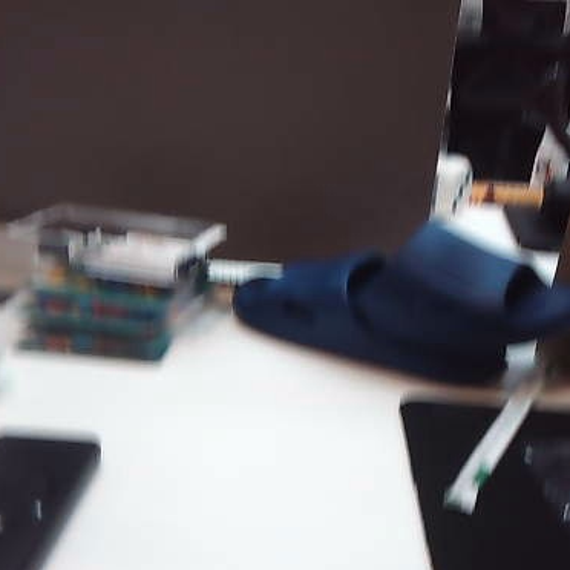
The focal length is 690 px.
Depth estimate for the dark blue rubbery slipper, please. No need to be exact. Answer in a sentence.

Measured from the camera, the dark blue rubbery slipper is 57 cm away.

How long is the dark blue rubbery slipper, measured along its longest visible side? No need to be exact. Answer in a sentence.

The longest measurement of the dark blue rubbery slipper is around 26 cm.

I need the width of the dark blue rubbery slipper. No need to be exact. Answer in a sentence.

The width of the dark blue rubbery slipper is 13 cm.

